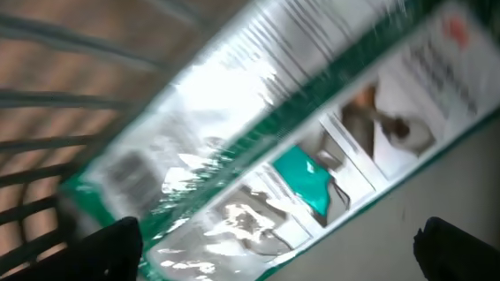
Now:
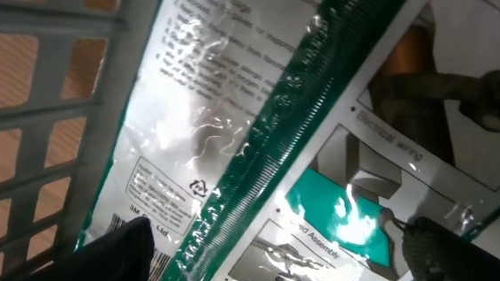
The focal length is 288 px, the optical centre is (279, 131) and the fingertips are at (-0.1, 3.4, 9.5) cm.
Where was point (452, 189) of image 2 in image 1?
[368, 173]
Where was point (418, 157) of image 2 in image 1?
[356, 151]
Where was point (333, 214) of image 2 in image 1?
[299, 176]
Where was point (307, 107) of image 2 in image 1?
[304, 109]
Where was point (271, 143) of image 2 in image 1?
[276, 126]
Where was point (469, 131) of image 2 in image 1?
[383, 141]
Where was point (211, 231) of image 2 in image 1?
[213, 174]
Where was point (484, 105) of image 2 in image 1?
[392, 131]
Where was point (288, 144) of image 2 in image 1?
[286, 128]
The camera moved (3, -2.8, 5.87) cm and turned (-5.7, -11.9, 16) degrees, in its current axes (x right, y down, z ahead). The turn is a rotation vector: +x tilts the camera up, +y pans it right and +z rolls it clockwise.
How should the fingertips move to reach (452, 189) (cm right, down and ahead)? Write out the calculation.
Same point in image 1: (368, 173)
Lens distortion: small
Corrected for the turn = (368, 173) rotated by (5.7, 11.9, -16) degrees = (443, 110)
Parallax in y = 110 - 189 = -79 px
Pixels from centre = 110 - 131 = -21 px
Depth = (focal length * move down - pixels from centre * move ahead) / parallax = (288 * (-2.8) - (-21) * 5.87) / (-79) = (-806.4 - (-123.27)) / (-79) = -683.13 / (-79) = 8.6 cm
Right of the camera = (x - centre x) * depth / focal length = (452 - 279) * 8.6 / 288 = 5.2 cm
Down from the camera = (y - centre y) * depth / focal length = (189 - 131) * 8.6 / 288 = 1.7 cm
From the fingertips = (right, down, depth) - fingertips = (5.2, 1.7, 8.6) - (-0.1, 3.4, 9.5) = (5.3, -1.7, -0.9) cm
If I closed now, would that point be between the fingertips? no
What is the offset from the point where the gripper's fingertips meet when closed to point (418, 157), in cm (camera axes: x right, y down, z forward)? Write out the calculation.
Same point in image 1: (356, 151)
Lens distortion: small
Corrected for the turn = (356, 151) rotated by (5.7, 11.9, -16) degrees = (423, 90)
Parallax in y = 90 - 157 = -67 px
Pixels from centre = 90 - 131 = -41 px
Depth = (focal length * move down - pixels from centre * move ahead) / parallax = (288 * (-2.8) - (-41) * 5.87) / (-67) = (-806.4 - (-240.67)) / (-67) = -565.73 / (-67) = 8.4 cm
Right of the camera = (x - centre x) * depth / focal length = (418 - 279) * 8.4 / 288 = 4.1 cm
Down from the camera = (y - centre y) * depth / focal length = (157 - 131) * 8.4 / 288 = 0.8 cm
From the fingertips = (right, down, depth) - fingertips = (4.1, 0.8, 8.4) - (-0.1, 3.4, 9.5) = (4.2, -2.6, -1.1) cm
If I closed now, would that point be between the fingertips? no
